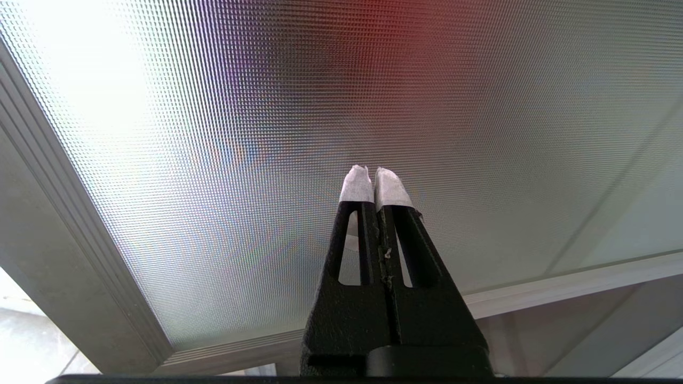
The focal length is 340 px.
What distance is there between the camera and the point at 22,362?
109.5 cm

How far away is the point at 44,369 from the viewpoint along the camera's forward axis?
108.4 centimetres

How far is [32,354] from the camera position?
1.113 m
